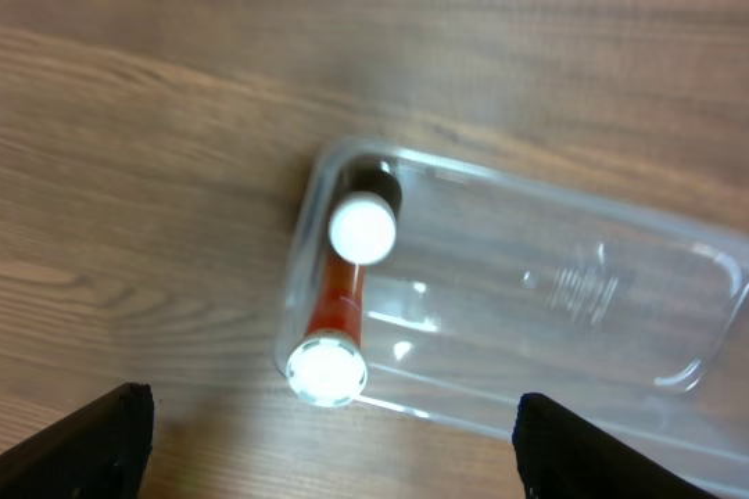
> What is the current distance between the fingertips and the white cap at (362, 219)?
approximately 112 mm
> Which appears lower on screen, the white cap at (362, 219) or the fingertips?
the fingertips
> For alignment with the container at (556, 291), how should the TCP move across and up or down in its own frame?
right 160 mm and down 94 mm
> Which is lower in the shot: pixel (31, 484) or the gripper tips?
pixel (31, 484)
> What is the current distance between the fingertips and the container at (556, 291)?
approximately 276 mm
